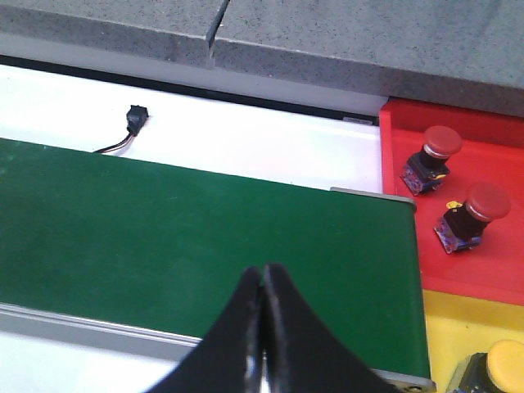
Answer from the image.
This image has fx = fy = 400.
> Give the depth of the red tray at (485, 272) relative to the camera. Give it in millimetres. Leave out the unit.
400
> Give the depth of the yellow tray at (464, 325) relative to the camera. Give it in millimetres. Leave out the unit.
367
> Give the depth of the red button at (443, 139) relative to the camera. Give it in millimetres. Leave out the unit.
403
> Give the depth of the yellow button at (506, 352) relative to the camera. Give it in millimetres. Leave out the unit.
281
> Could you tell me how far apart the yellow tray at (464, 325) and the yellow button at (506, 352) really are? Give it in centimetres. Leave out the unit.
8.8
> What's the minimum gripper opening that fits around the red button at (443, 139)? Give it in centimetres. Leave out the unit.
3.4
